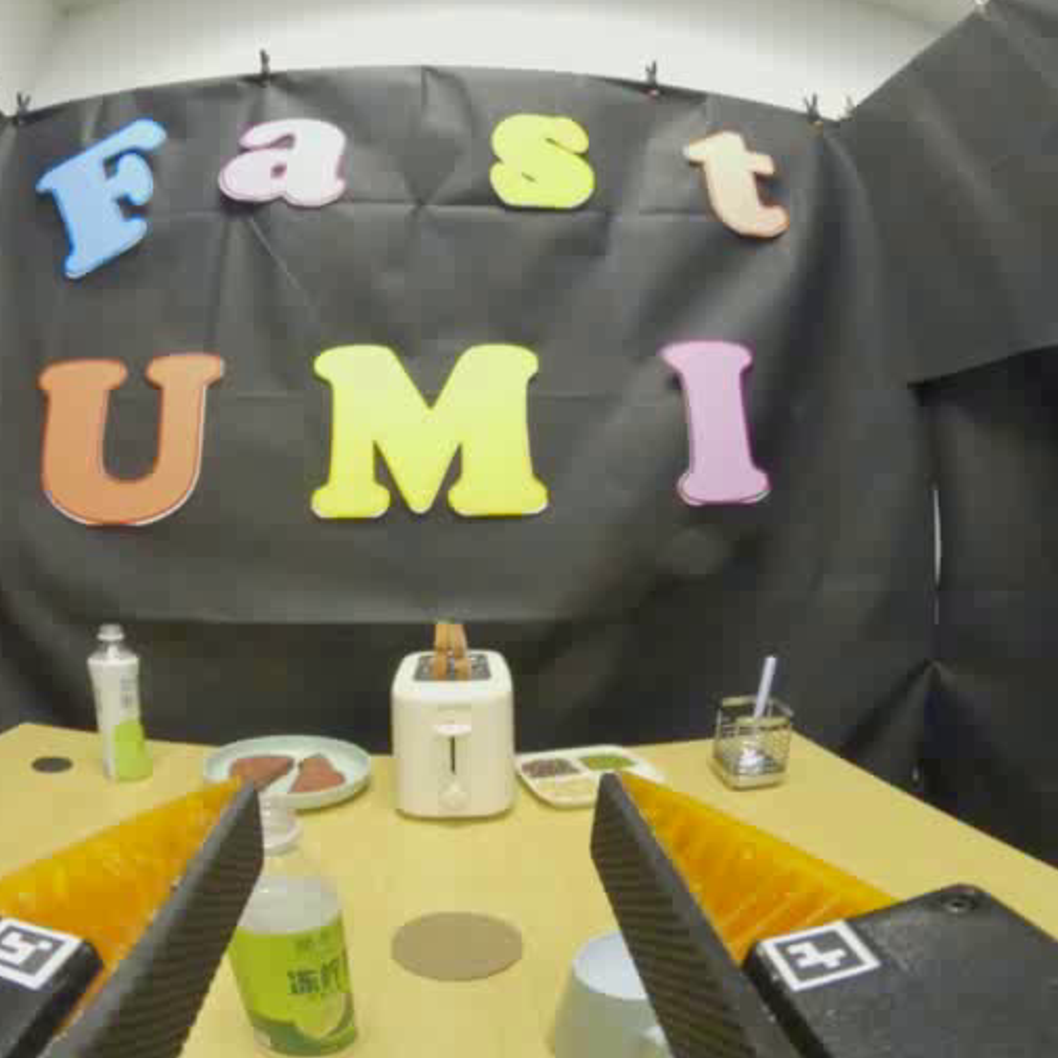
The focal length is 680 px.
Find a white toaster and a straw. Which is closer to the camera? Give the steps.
White toaster: at (453, 730), depth ≈ 63.9 cm
Straw: at (765, 688), depth ≈ 74.1 cm
Comparison: 63.9 < 74.1
Closer to the camera: white toaster
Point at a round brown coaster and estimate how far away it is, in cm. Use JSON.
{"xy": [457, 943], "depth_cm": 39.6}
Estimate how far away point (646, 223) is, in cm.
106.3
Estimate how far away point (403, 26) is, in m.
1.09
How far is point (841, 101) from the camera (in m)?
1.11
